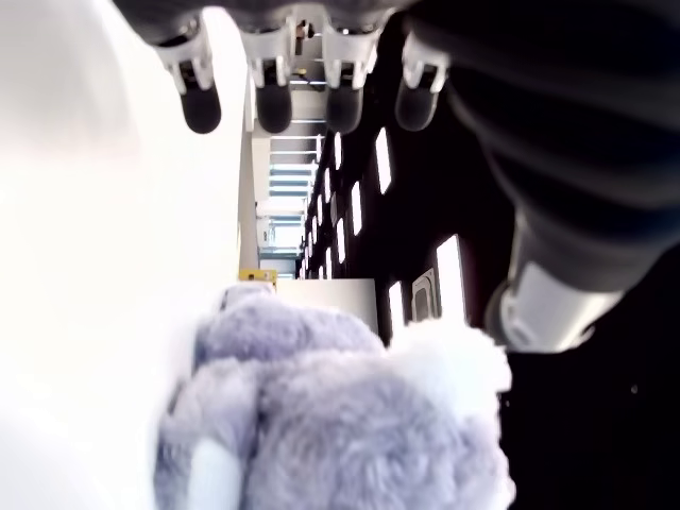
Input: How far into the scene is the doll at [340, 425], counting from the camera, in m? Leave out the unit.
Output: 0.170
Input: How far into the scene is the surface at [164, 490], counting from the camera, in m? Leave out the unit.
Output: 0.160
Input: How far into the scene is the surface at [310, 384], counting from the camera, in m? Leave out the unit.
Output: 0.200
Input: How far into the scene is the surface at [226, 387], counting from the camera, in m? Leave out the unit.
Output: 0.220
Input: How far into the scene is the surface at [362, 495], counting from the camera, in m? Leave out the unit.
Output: 0.149
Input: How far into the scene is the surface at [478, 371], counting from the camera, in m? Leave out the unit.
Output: 0.188
